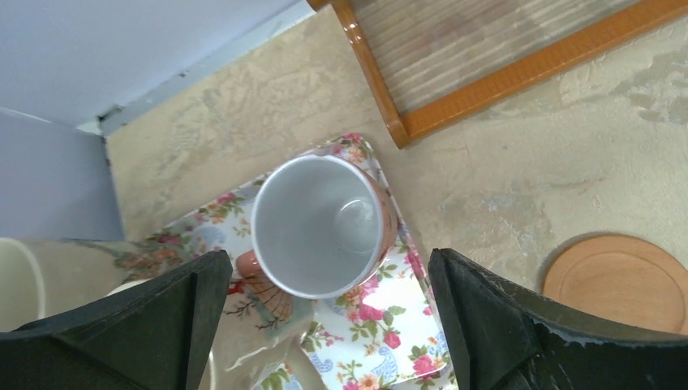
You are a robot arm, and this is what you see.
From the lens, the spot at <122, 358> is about 0.079 m away.
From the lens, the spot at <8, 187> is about 0.340 m away.
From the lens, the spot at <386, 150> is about 0.296 m away.
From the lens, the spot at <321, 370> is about 0.294 m away.
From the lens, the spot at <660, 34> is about 0.239 m away.
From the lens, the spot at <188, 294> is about 0.111 m away.
